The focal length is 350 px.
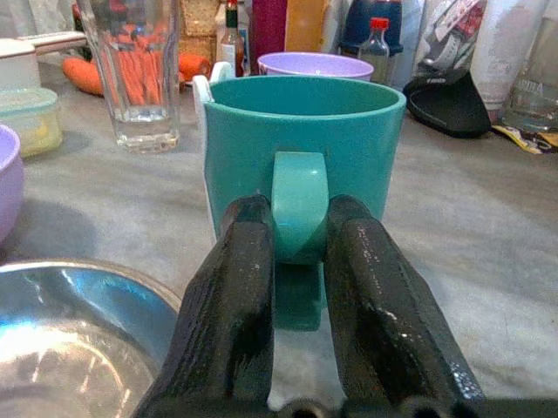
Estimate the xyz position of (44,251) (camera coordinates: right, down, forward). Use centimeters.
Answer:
(-13.8, 2.8, 20.9)

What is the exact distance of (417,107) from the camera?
17.50 inches

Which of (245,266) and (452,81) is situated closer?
(245,266)

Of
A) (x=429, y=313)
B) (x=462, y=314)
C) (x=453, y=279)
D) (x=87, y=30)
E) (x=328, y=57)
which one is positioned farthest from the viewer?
(x=328, y=57)

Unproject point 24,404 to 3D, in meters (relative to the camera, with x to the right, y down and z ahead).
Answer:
(-0.094, 0.074, 0.131)

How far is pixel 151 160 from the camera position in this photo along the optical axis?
1.077 ft

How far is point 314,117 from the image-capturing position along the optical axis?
104 millimetres

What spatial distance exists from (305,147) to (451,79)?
37.9 centimetres

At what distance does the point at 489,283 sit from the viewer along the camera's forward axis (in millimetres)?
205

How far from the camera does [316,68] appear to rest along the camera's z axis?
47.7 centimetres

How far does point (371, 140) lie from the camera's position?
117mm

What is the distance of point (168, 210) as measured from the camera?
255mm

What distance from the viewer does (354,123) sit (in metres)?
0.109

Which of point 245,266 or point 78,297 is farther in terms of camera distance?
point 78,297

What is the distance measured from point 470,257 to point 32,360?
237 mm

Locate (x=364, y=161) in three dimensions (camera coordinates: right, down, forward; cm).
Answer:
(2.9, -1.4, 12.0)

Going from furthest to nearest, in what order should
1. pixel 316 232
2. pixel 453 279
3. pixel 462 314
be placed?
pixel 453 279, pixel 462 314, pixel 316 232

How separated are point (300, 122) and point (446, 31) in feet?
1.435

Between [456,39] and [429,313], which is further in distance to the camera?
[456,39]

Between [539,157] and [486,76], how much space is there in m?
0.116

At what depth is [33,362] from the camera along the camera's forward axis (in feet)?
0.466

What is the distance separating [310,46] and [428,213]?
338 millimetres

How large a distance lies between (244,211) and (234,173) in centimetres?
3.8
